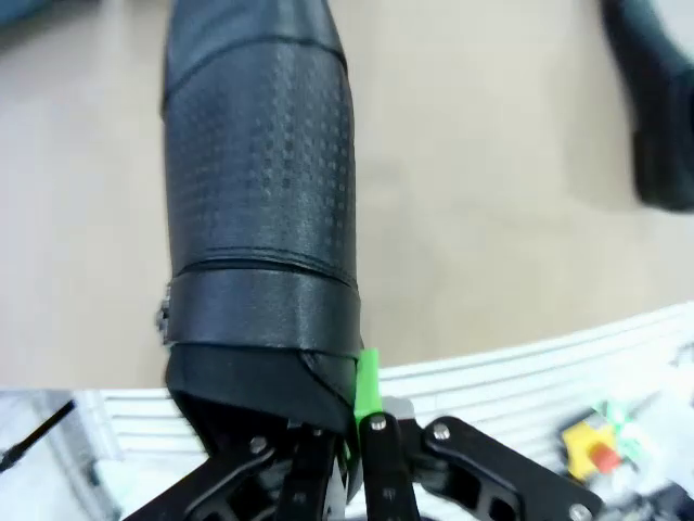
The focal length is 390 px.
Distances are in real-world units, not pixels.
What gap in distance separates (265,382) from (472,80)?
0.30 meters

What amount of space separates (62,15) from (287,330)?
0.40 m

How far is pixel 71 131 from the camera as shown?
28.1 cm

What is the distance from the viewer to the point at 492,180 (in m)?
0.32

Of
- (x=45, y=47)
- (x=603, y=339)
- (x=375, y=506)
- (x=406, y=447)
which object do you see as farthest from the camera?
(x=603, y=339)

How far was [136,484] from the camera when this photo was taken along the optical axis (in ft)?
1.54

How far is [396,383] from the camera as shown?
493 mm

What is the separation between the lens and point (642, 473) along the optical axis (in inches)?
18.89

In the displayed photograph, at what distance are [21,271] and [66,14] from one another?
0.857 ft

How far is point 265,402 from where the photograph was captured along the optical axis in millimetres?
100

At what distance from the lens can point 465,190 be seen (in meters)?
0.32

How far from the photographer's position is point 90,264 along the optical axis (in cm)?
30.6

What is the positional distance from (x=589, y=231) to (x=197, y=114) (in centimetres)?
35.4

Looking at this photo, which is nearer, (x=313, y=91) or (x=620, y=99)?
(x=313, y=91)

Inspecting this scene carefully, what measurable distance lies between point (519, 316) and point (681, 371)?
514 millimetres

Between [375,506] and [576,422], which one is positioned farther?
[576,422]

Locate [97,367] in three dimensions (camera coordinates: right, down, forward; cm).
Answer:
(-24.6, 9.8, 32.5)

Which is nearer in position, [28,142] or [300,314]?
[300,314]

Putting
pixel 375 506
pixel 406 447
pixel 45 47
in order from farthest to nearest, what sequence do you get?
pixel 45 47 > pixel 406 447 > pixel 375 506

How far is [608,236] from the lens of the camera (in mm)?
332

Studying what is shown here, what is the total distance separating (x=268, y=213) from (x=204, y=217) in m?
0.02

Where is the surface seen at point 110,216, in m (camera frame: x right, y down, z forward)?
(-0.208, -0.045, 0.300)

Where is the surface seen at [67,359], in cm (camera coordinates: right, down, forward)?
(-28.4, 9.3, 32.1)
